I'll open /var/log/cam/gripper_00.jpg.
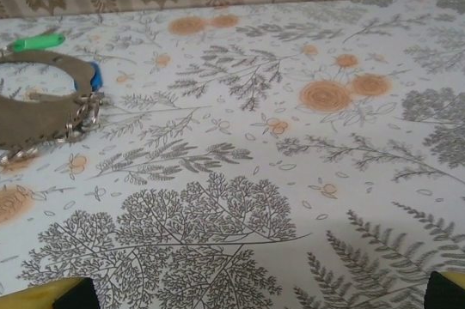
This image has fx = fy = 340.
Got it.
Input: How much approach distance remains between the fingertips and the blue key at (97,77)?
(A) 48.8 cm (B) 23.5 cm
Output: B
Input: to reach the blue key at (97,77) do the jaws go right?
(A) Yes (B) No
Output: B
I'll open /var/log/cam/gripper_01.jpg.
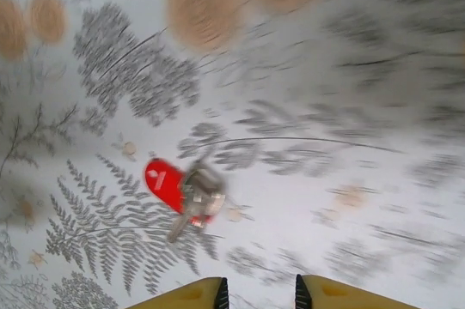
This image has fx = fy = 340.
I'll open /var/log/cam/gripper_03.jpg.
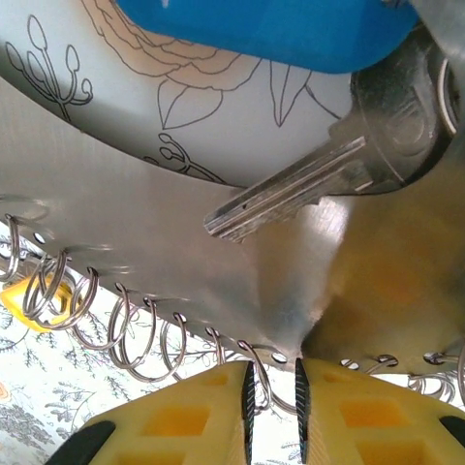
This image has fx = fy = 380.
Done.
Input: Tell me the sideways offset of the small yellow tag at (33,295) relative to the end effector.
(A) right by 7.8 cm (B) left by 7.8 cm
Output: B
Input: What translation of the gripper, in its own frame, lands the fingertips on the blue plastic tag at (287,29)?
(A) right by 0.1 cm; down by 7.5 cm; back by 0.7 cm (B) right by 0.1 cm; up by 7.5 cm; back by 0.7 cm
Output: B
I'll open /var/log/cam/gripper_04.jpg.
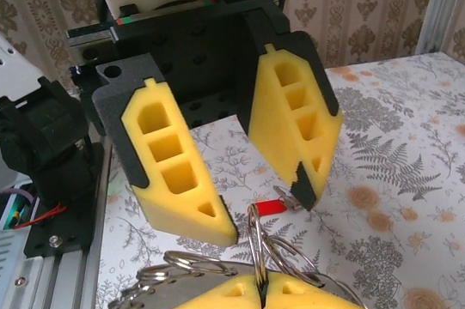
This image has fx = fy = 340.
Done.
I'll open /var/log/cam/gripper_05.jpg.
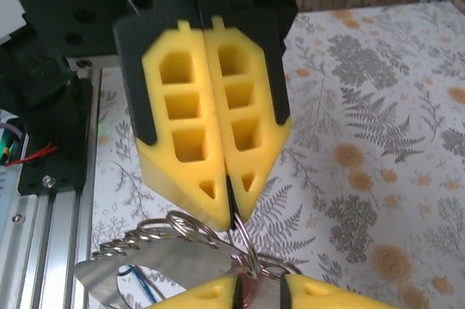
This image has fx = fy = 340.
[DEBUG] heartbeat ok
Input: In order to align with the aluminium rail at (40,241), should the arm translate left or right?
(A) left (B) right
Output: A
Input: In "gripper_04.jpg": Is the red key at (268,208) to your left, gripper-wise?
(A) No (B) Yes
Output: A
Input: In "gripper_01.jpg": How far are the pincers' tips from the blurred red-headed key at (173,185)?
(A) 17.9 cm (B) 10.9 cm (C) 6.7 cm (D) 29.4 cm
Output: B
